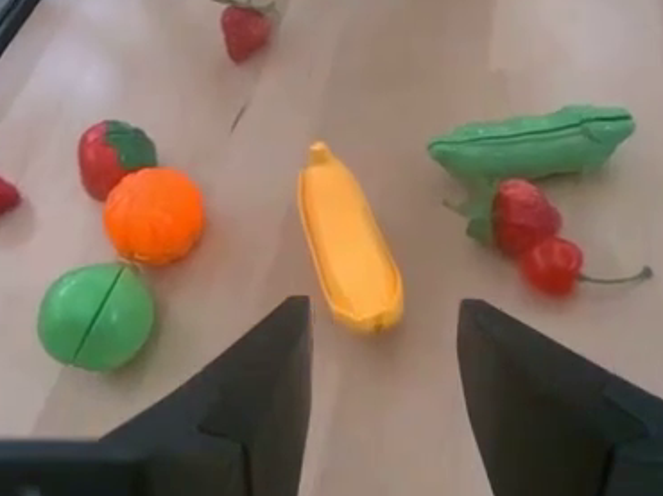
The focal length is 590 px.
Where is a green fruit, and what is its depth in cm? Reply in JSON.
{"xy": [95, 317], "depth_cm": 25.3}
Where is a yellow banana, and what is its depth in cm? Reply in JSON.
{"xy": [350, 242], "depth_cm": 25.8}
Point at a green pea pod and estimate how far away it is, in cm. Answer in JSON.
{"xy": [531, 142], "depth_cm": 27.2}
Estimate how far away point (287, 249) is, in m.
0.302
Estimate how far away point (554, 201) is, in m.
0.283
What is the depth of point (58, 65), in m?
0.438
